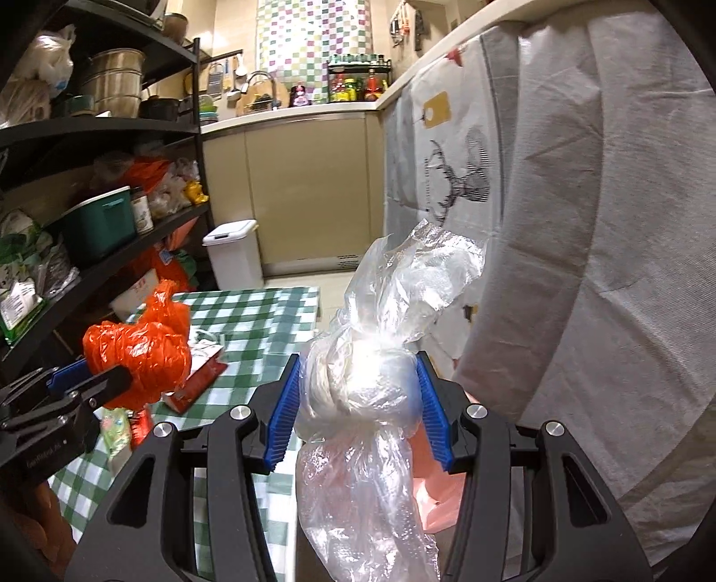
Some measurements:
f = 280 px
- Which is farther from the spot the photo was taken from, pixel (x=261, y=106) or pixel (x=356, y=121)? Format: JSON
- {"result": "pixel (x=261, y=106)"}
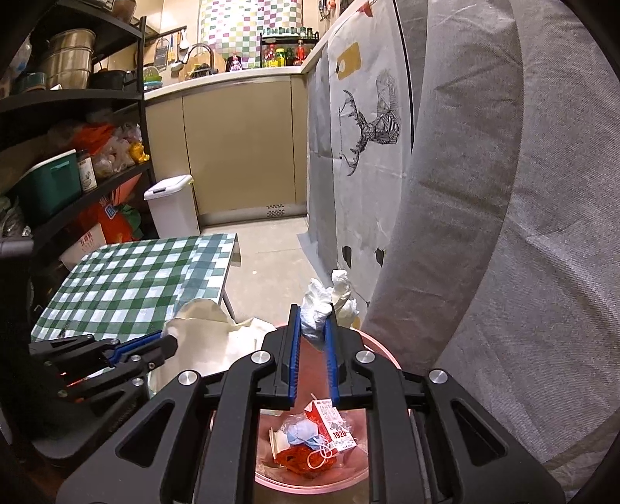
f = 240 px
- Which is farther from the spot the photo was taken from, pixel (x=345, y=255) or pixel (x=192, y=323)? Format: JSON
- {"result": "pixel (x=345, y=255)"}
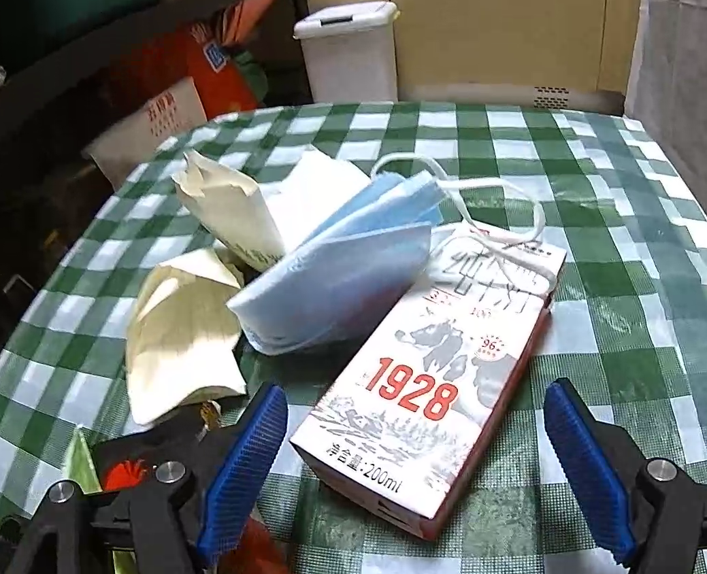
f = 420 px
- Which is farther from the spot the photo was taken from, pixel (x=364, y=272) or pixel (x=82, y=400)? Format: JSON
- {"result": "pixel (x=82, y=400)"}
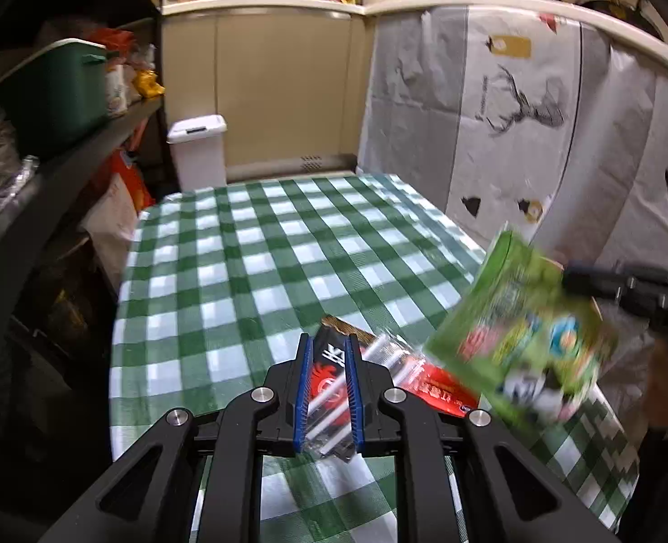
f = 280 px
- Which is farther from the spot the photo was taken from, pixel (x=416, y=286) or pixel (x=478, y=172)? Format: JSON
- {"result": "pixel (x=478, y=172)"}
